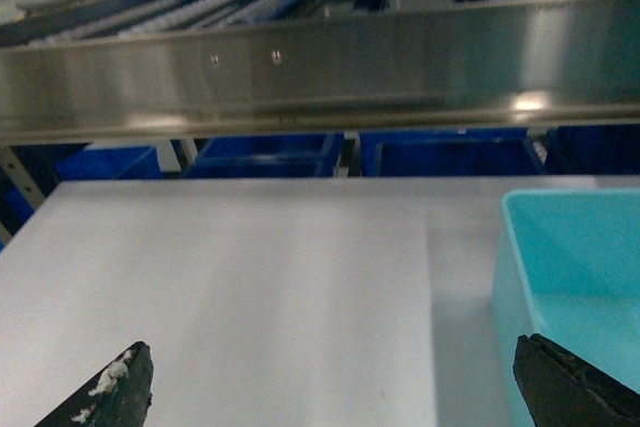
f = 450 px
Query: Relative to the hand, does the turquoise bin seen at column 572, row 297 fall on the left or right?
Result: Right
Query: After a 40 cm push forward along its pointing axis, is the end effector still shy of the turquoise bin seen at column 572, row 297?
Result: No
